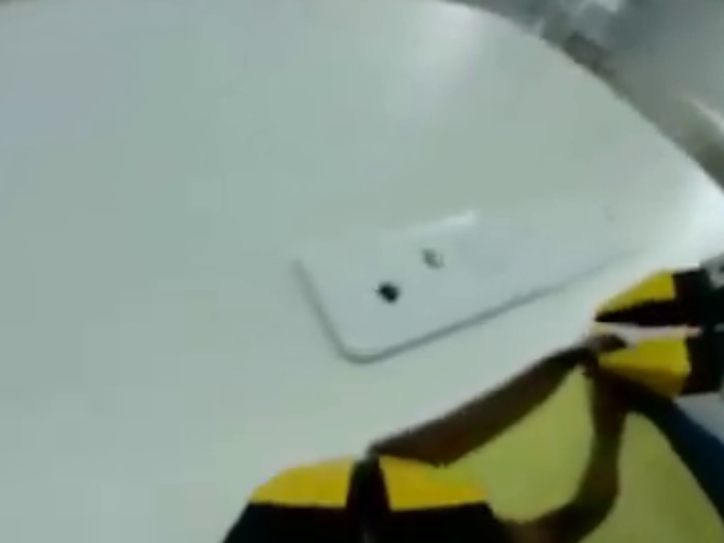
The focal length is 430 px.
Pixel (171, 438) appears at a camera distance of 12.6 cm.
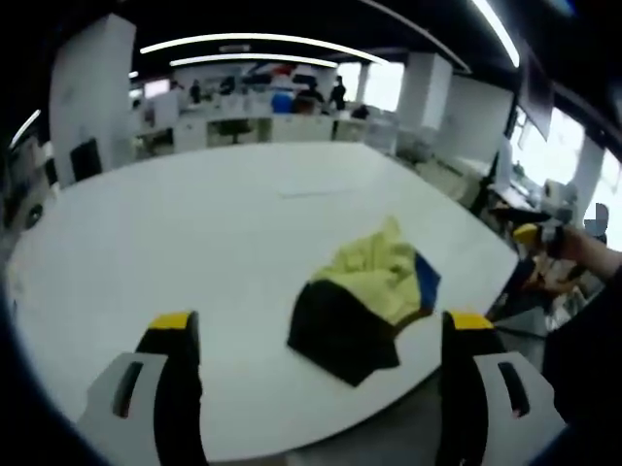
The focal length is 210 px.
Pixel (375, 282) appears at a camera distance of 33.2 cm.
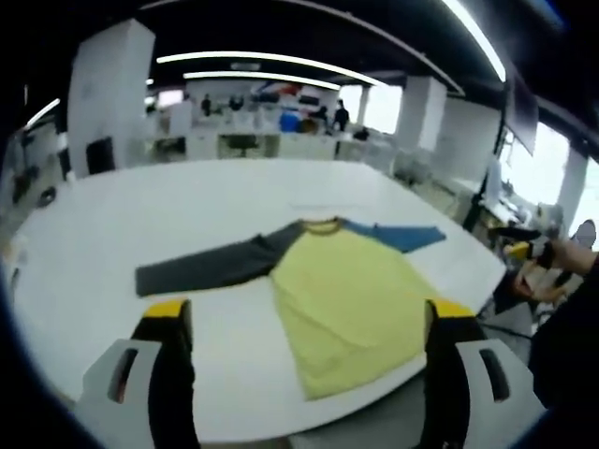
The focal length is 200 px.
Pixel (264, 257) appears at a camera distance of 42.7 cm.
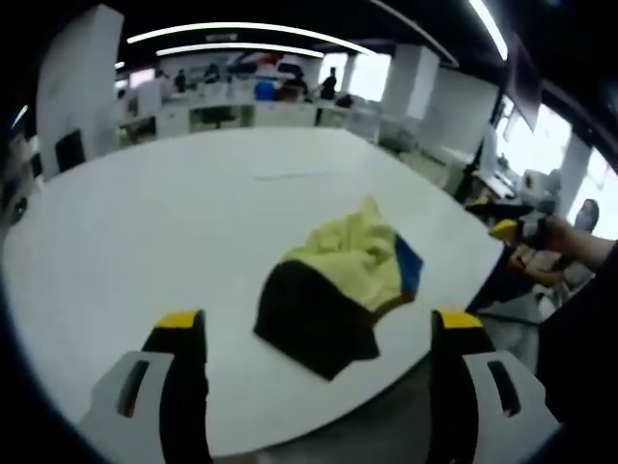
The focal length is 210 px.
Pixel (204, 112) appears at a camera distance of 244.0 cm.
